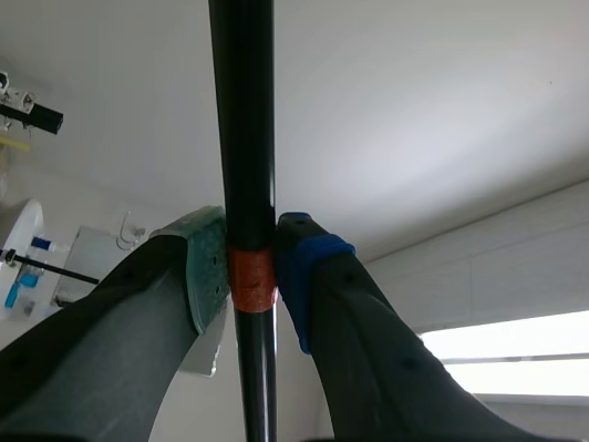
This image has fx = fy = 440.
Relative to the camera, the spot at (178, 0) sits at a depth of 1.2 meters.
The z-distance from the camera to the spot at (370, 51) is 1.2 meters.
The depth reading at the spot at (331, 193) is 2.0 meters.
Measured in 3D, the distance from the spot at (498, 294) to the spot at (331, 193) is 0.8 meters.
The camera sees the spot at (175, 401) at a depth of 2.5 meters.
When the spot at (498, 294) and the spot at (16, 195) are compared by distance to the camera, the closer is the spot at (498, 294).
